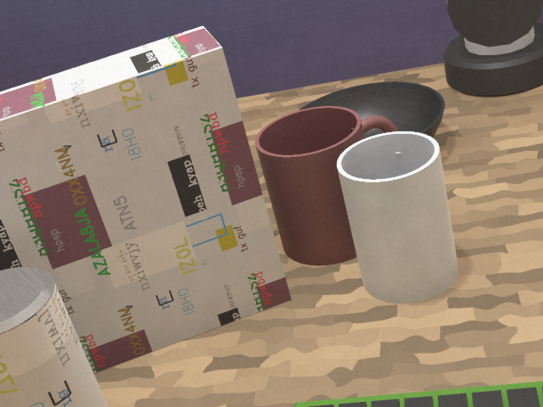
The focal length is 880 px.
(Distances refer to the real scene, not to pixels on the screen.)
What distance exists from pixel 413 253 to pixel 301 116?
163mm

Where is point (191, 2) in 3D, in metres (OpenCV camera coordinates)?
(-0.105, -0.265, 1.160)

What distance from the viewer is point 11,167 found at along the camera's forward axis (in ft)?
1.777

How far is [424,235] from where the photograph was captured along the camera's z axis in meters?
0.584

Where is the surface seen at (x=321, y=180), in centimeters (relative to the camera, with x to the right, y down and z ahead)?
(3.6, -1.7, 63.5)

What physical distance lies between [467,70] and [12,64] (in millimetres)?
680

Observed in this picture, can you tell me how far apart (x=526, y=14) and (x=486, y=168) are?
168 mm

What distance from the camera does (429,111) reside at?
2.615 feet

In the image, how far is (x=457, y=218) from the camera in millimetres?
686

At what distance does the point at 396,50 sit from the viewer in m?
1.160

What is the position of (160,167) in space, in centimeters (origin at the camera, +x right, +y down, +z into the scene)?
(-7.2, -2.3, 57.0)

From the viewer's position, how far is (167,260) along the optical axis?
0.600 meters

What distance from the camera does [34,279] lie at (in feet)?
1.669

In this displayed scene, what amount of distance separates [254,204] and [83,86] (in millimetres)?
140

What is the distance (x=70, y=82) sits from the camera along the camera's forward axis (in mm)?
556

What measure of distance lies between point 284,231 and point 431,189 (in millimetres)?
143

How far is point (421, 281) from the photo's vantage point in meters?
0.600

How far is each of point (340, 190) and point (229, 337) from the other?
0.436 ft
